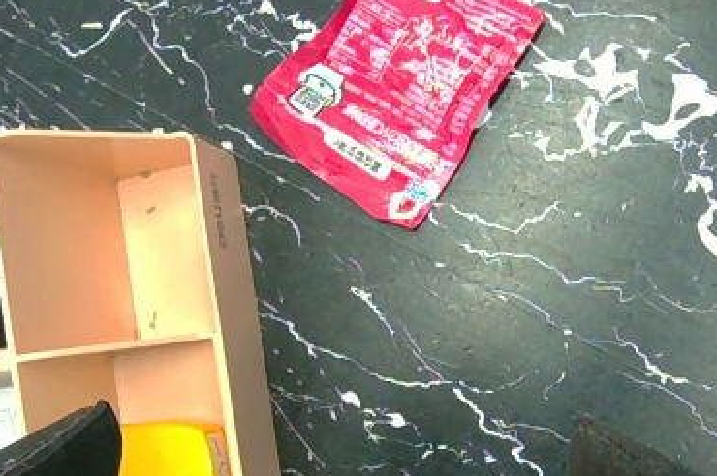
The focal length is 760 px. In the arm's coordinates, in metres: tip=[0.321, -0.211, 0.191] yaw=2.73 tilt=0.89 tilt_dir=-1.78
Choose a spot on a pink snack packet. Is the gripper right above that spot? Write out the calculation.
Pink snack packet: pixel (376, 103)
Going straight down, the gripper lands at: (448, 377)
Gap right in the image: about -0.029 m
Gap up in the image: about 0.115 m
Image right, in the arm's axes = (cos(yaw), sin(yaw)) = (cos(2.73), sin(2.73)) = (-0.916, 0.400)
Image up, in the arm's axes = (-sin(yaw), cos(yaw)) = (-0.400, -0.916)
Move = gap right * image right + gap up * image up = -0.029 * (-0.916, 0.400) + 0.115 * (-0.400, -0.916) = (-0.019, -0.117) m
Goal = tip + move = (0.321, -0.211) + (-0.019, -0.117) = (0.302, -0.328) m
Length of the move = sqrt((-0.019)^2 + (-0.117)^2) = 0.119 m
Lined up (within 0.02 m)? 0.119 >= 0.02, so no
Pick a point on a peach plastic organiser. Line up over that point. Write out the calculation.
Peach plastic organiser: pixel (115, 233)
Going straight down, the gripper lands at: (448, 377)
Gap right in the image: about -0.153 m
Gap up in the image: about 0.065 m
Image right, in the arm's axes = (cos(yaw), sin(yaw)) = (cos(2.73), sin(2.73)) = (-0.916, 0.400)
Image up, in the arm's axes = (-sin(yaw), cos(yaw)) = (-0.400, -0.916)
Move = gap right * image right + gap up * image up = -0.153 * (-0.916, 0.400) + 0.065 * (-0.400, -0.916) = (0.114, -0.121) m
Goal = tip + move = (0.321, -0.211) + (0.114, -0.121) = (0.435, -0.332) m
Length of the move = sqrt(0.114^2 + (-0.121)^2) = 0.166 m
Lined up to begin with (within 0.02 m)? 0.166 >= 0.02, so no
